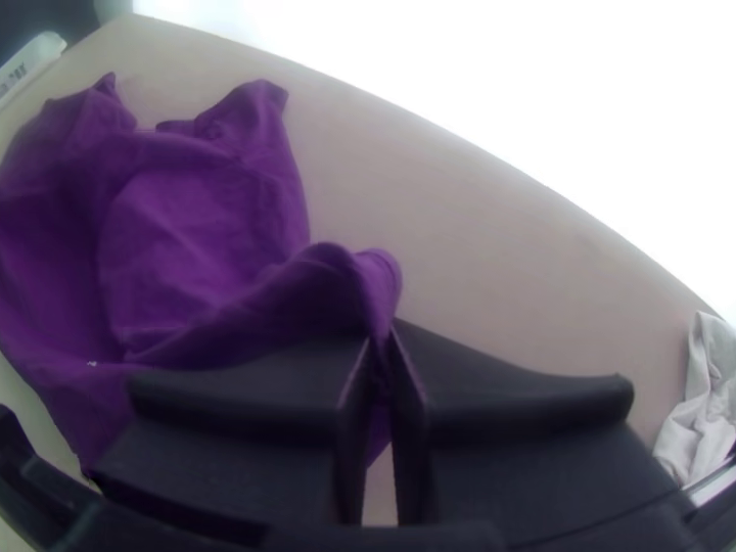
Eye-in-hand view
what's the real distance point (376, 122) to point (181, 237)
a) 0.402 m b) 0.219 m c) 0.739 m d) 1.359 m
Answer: b) 0.219 m
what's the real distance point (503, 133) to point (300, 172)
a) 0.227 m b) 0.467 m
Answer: a) 0.227 m
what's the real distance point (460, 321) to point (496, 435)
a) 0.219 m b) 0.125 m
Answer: a) 0.219 m
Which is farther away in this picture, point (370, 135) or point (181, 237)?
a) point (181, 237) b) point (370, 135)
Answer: b) point (370, 135)
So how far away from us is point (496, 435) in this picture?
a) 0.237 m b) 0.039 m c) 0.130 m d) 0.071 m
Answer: b) 0.039 m
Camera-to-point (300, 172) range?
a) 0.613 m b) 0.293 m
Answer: b) 0.293 m
